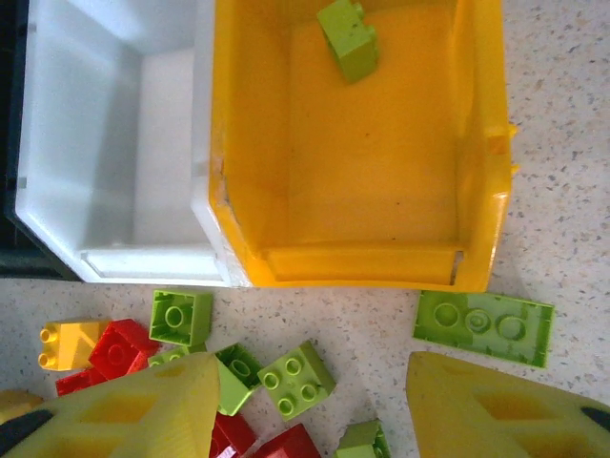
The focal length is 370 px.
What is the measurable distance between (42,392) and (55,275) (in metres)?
0.111

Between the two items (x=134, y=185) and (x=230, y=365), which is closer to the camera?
(x=230, y=365)

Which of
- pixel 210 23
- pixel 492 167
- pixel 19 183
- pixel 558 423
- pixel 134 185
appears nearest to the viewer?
pixel 558 423

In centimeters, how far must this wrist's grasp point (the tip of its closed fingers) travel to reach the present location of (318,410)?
14.9

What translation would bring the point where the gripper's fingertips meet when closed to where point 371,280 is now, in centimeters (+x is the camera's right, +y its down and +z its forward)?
(3.1, -1.1, 9.3)

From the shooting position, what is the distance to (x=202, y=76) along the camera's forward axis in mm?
172

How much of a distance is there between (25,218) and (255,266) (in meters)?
0.132

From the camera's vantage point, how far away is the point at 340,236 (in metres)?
0.223

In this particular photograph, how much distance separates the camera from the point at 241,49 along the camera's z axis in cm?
17.7

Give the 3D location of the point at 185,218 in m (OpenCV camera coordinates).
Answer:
(-0.084, -0.010, 0.259)

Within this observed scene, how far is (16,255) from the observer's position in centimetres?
25.0

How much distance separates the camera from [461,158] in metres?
0.189

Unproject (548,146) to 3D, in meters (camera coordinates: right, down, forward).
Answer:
(0.129, -0.046, 0.197)

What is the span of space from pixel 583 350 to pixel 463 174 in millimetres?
108

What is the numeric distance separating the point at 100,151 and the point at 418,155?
0.666 feet

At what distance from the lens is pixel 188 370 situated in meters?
0.079

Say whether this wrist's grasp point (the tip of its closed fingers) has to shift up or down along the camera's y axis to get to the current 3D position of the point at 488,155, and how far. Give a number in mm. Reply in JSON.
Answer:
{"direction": "up", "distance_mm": 63}

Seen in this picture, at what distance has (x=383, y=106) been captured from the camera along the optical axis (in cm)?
22.2

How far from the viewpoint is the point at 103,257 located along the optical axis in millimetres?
226

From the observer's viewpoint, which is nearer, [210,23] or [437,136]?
[210,23]

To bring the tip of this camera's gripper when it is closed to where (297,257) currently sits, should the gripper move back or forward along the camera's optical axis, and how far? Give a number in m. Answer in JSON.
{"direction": "forward", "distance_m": 0.094}

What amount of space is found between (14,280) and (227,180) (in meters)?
0.260

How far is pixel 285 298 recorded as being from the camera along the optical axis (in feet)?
0.770

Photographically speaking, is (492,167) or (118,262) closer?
(492,167)

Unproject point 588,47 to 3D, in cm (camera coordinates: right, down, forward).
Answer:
(14.9, -9.8, 19.5)

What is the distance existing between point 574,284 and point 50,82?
306 mm

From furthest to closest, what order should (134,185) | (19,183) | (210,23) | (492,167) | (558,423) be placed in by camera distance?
(134,185) > (19,183) > (210,23) > (492,167) > (558,423)
